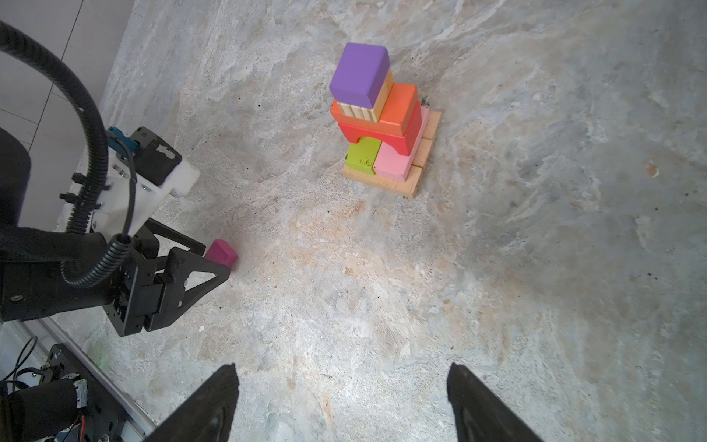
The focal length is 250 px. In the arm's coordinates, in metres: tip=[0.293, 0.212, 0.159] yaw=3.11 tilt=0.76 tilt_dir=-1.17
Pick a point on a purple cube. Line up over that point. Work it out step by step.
Purple cube: at (364, 63)
Spot straight below the gripper: (397, 328)
Error right in the picture ≈ 0.005 m (measured parallel to the ground, though from here the point appears left of the landing spot)
Error up in the picture ≈ 0.163 m
Picture right, in the arm's axes = (cos(yaw), sin(yaw)) = (cos(3.11), sin(3.11)) = (-1.000, 0.032)
Picture up, in the arm's axes = (-sin(yaw), cos(yaw)) = (-0.032, -1.000)
Move = error right × picture right + error up × picture up = 0.005 × (-1.000, 0.032) + 0.163 × (-0.032, -1.000) = (-0.010, -0.163) m
Goal = tip + move = (0.293, 0.212) + (-0.010, -0.163) = (0.283, 0.049) m
Length of the move = √((-0.010)² + (-0.163)²) = 0.163 m
Lined up before moving (within 0.02 m)? 0.163 ≥ 0.02, so no
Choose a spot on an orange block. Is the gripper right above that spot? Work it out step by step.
Orange block: at (401, 102)
Spot straight below the gripper: (397, 328)
Error right in the picture ≈ 0.024 m
Error up in the picture ≈ 0.153 m
Picture right, in the arm's axes = (cos(yaw), sin(yaw)) = (cos(3.11), sin(3.11)) = (-1.000, 0.032)
Picture up, in the arm's axes = (-sin(yaw), cos(yaw)) = (-0.032, -1.000)
Move = error right × picture right + error up × picture up = 0.024 × (-1.000, 0.032) + 0.153 × (-0.032, -1.000) = (-0.029, -0.152) m
Goal = tip + move = (0.293, 0.212) + (-0.029, -0.152) = (0.264, 0.060) m
Length of the move = √((-0.029)² + (-0.152)²) = 0.155 m
Lined up (within 0.02 m)? 0.155 ≥ 0.02, so no
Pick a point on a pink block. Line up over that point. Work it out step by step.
Pink block: at (219, 252)
Spot straight below the gripper: (397, 328)
Error right in the picture ≈ -0.200 m
Error up in the picture ≈ 0.076 m
Picture right, in the arm's axes = (cos(yaw), sin(yaw)) = (cos(3.11), sin(3.11)) = (-1.000, 0.032)
Picture up, in the arm's axes = (-sin(yaw), cos(yaw)) = (-0.032, -1.000)
Move = error right × picture right + error up × picture up = -0.200 × (-1.000, 0.032) + 0.076 × (-0.032, -1.000) = (0.198, -0.082) m
Goal = tip + move = (0.293, 0.212) + (0.198, -0.082) = (0.491, 0.130) m
Length of the move = √(0.198² + (-0.082)²) = 0.214 m
Lined up before moving (within 0.02 m)? 0.214 ≥ 0.02, so no
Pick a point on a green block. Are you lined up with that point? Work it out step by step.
Green block: at (362, 152)
Spot straight below the gripper: (397, 328)
Error right in the picture ≈ -0.019 m
Error up in the picture ≈ 0.148 m
Picture right, in the arm's axes = (cos(yaw), sin(yaw)) = (cos(3.11), sin(3.11)) = (-1.000, 0.032)
Picture up, in the arm's axes = (-sin(yaw), cos(yaw)) = (-0.032, -1.000)
Move = error right × picture right + error up × picture up = -0.019 × (-1.000, 0.032) + 0.148 × (-0.032, -1.000) = (0.014, -0.149) m
Goal = tip + move = (0.293, 0.212) + (0.014, -0.149) = (0.307, 0.063) m
Length of the move = √(0.014² + (-0.149)²) = 0.150 m
Lined up (within 0.02 m)? 0.150 ≥ 0.02, so no
